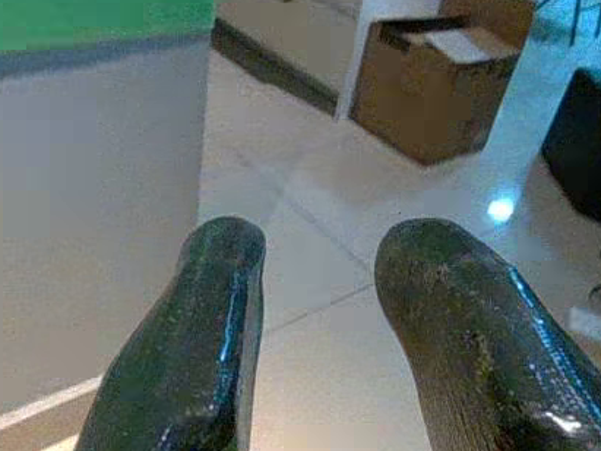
Q1. the spot at pixel <65, 382> further from lens than the spot at pixel <440, 290>
(yes/no)
A1. Yes

Q2. the spot at pixel <478, 397> further from lens than the spot at pixel <28, 90>
(yes/no)
A2. No

Q3. Estimate how far from the lens the spot at pixel <594, 379> is.
A3. The z-distance from the camera to the spot at pixel <594, 379> is 6.4 cm.

Q4. How far away from the viewer does the spot at pixel <537, 318> sit?
A4. The spot at pixel <537, 318> is at a depth of 6.9 cm.

